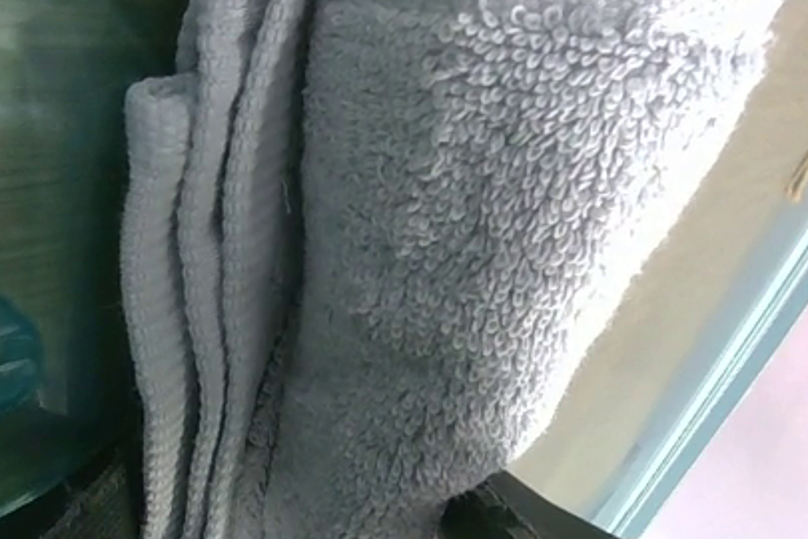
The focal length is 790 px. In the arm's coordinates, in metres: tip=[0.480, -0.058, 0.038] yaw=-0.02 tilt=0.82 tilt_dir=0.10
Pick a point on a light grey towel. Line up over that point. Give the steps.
Light grey towel: at (535, 70)
Where the gripper would land: (207, 376)
Gap right in the image ~ 0.013 m
Gap up in the image ~ 0.078 m
Image right, in the arm's axes = (cos(yaw), sin(yaw)) = (cos(-0.02), sin(-0.02)) = (1.000, -0.020)
Image up, in the arm's axes = (-sin(yaw), cos(yaw)) = (0.020, 1.000)
Move = gap right * image right + gap up * image up = 0.013 * (1.000, -0.020) + 0.078 * (0.020, 1.000) = (0.015, 0.078) m
Goal = tip + move = (0.480, -0.058) + (0.015, 0.078) = (0.495, 0.020) m
Distance to move = sqrt(0.015**2 + 0.078**2) = 0.079 m
Already lined up (within 0.02 m)? 0.079 >= 0.02, so no
